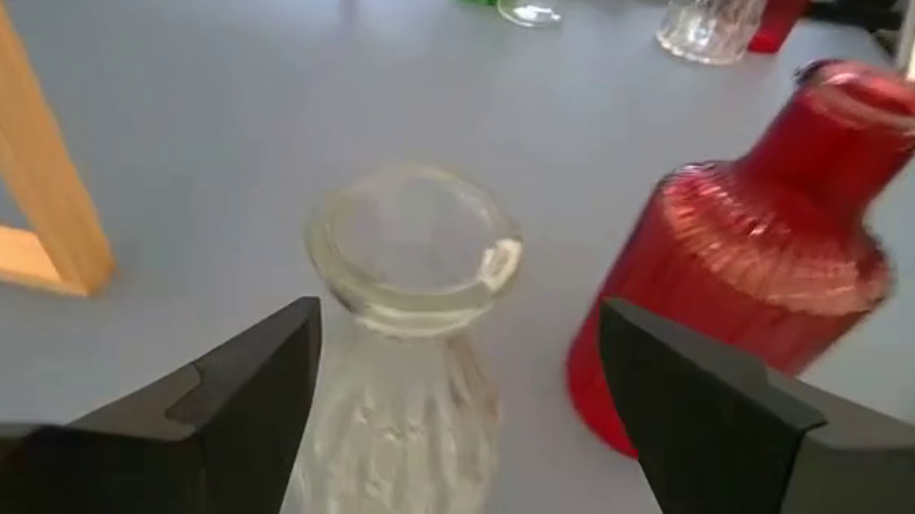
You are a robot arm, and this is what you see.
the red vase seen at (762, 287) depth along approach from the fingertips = 13 mm
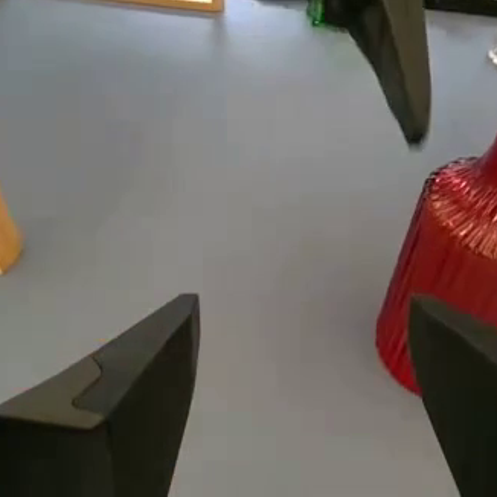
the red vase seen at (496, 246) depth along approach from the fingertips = 42 mm
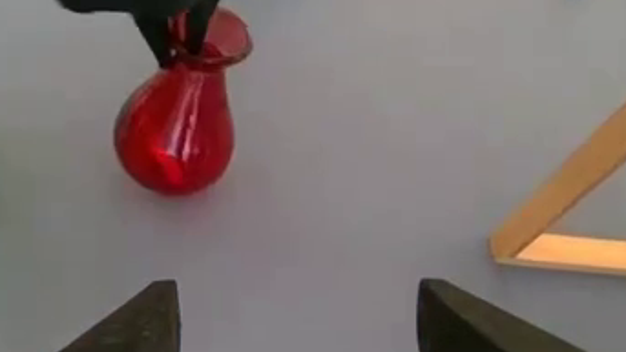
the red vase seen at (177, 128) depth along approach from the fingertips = 194 mm
